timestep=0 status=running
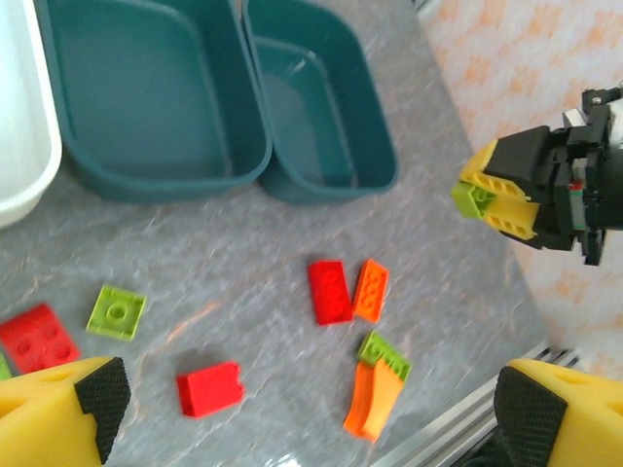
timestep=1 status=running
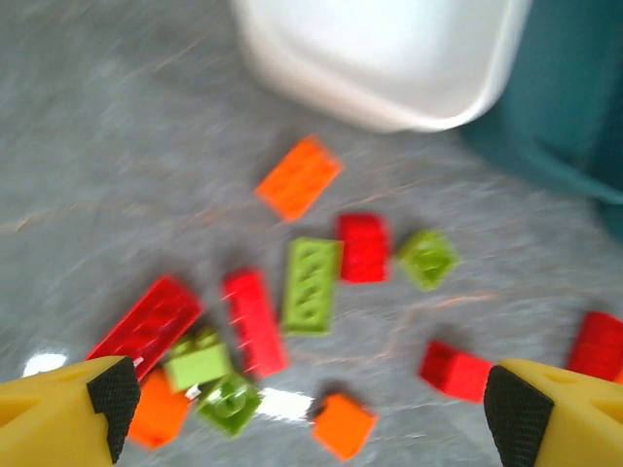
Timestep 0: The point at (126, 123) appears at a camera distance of 0.343 m.
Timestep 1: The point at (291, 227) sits 0.264 m from the camera.
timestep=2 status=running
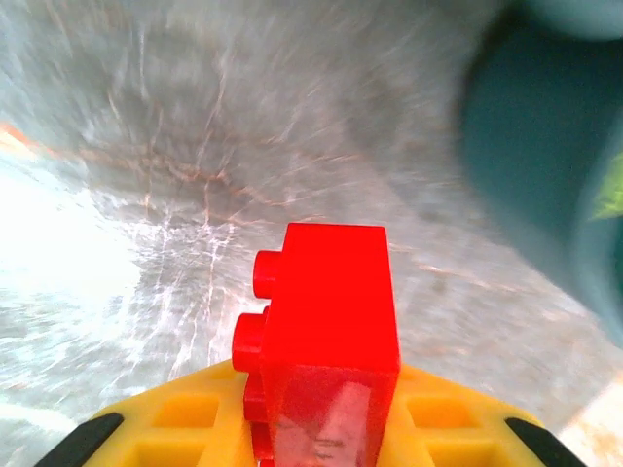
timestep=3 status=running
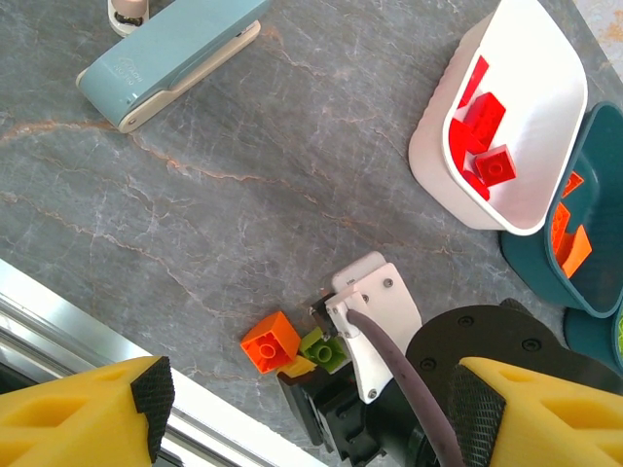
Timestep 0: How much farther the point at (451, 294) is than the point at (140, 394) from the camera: 0.234 m.
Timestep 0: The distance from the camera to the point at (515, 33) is 0.651 m.
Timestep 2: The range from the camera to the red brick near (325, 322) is 0.060 m.
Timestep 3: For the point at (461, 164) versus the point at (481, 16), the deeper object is the point at (481, 16).
